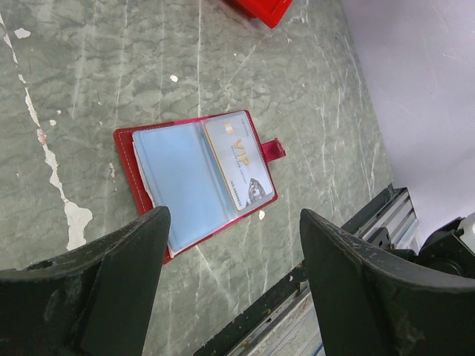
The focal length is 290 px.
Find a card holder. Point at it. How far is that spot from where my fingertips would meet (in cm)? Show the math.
Where the fingertips would meet: at (239, 216), depth ~ 14.9 cm
Card holder: at (175, 155), depth ~ 23.5 cm
Forward = object depth - fingertip depth = 23.5 - 14.9 = 8.6 cm
Right of the fingertips ~ -5.1 cm
Down from the fingertips ~ -3.9 cm
Straight-line distance = sqrt(forward**2 + right**2 + down**2) = sqrt(8.6**2 + (-5.1)**2 + (-3.9)**2) = 10.7 cm
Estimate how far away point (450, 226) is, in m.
0.369
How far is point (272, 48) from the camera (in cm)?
38.1
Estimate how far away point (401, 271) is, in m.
0.073
